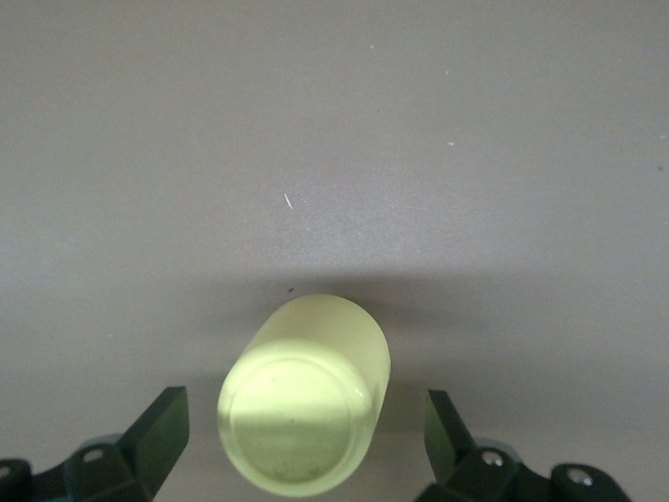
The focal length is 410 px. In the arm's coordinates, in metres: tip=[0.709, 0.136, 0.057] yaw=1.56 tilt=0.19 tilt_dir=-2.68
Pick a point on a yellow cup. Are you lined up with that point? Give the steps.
Yellow cup: pixel (303, 404)
Spot straight below the gripper: (310, 399)
Gap right in the picture ≈ 0.001 m
Gap up in the picture ≈ 0.006 m
Picture right, in the arm's axes = (cos(yaw), sin(yaw)) = (cos(1.56), sin(1.56)) = (0.011, 1.000)
Picture up, in the arm's axes = (-sin(yaw), cos(yaw)) = (-1.000, 0.011)
Move = gap right × picture right + gap up × picture up = 0.001 × (0.011, 1.000) + 0.006 × (-1.000, 0.011) = (-0.006, 0.001) m
New position = tip + move = (0.709, 0.136) + (-0.006, 0.001) = (0.703, 0.137) m
Length of the move = √((-0.006)² + 0.001²) = 0.006 m
Lined up (within 0.02 m)? 0.006 < 0.02, so yes
